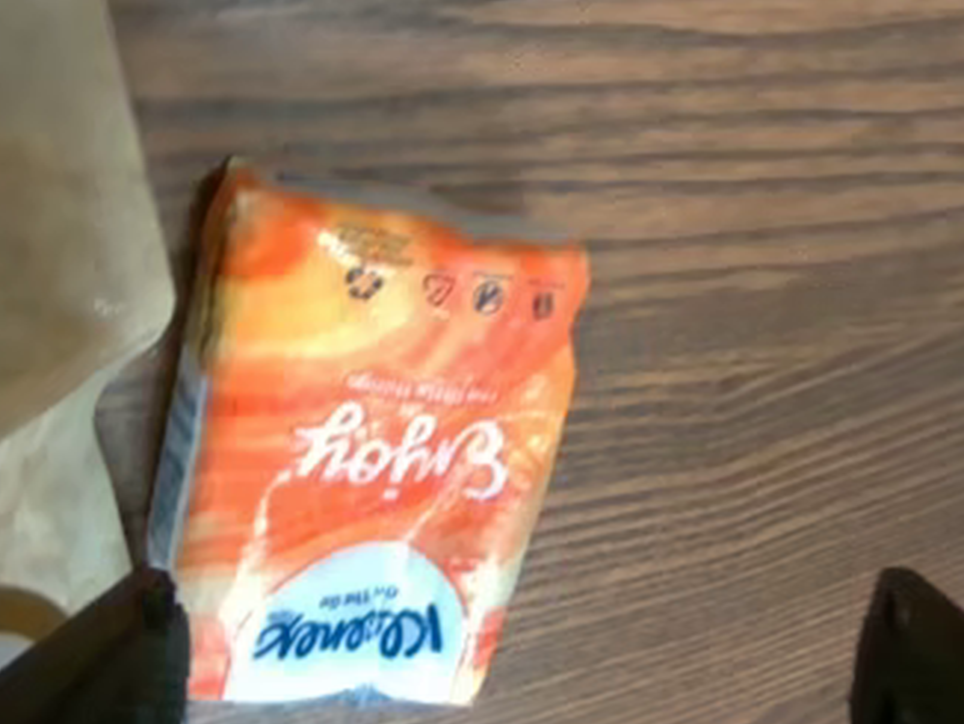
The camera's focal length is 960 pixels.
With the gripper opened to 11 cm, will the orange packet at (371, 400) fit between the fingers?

yes

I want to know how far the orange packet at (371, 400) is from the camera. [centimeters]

13.5

